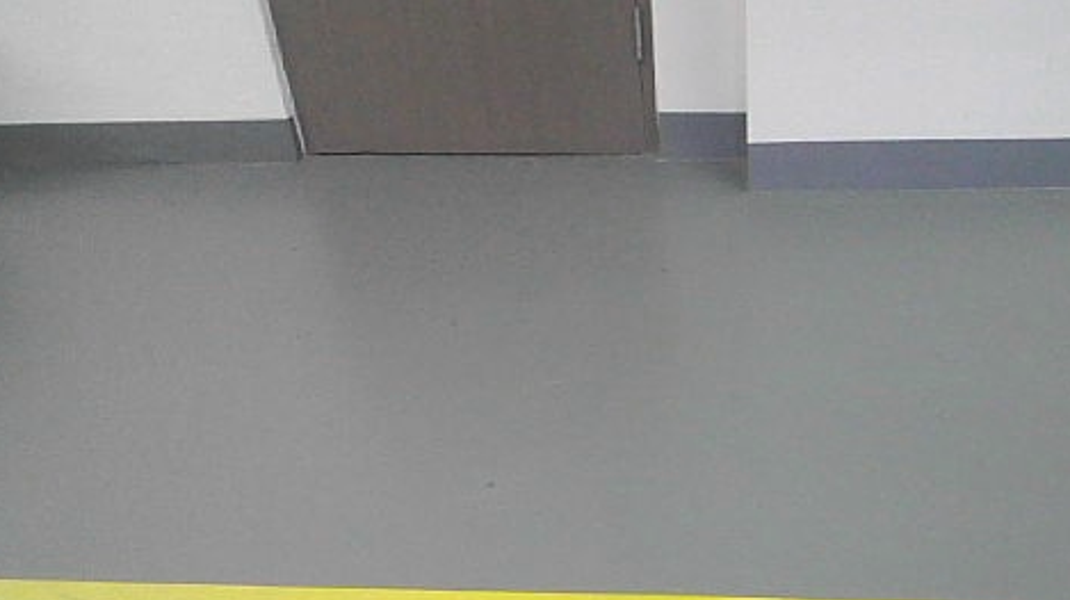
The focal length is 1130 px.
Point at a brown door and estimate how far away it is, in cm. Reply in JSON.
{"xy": [455, 55], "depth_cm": 271.5}
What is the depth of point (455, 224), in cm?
248.4
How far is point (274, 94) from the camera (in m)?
2.796
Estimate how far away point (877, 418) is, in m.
1.748
